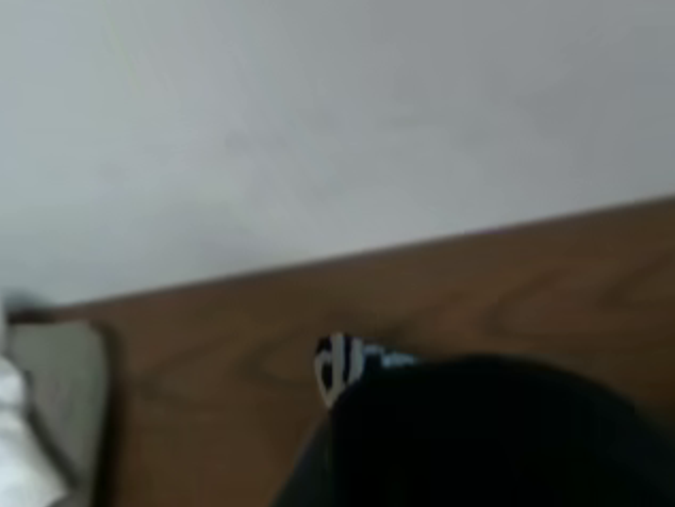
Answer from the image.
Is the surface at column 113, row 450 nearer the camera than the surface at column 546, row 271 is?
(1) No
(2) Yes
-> 2
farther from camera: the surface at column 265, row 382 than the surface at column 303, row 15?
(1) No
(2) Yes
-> 2
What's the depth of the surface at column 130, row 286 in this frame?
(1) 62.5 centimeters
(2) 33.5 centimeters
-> 1
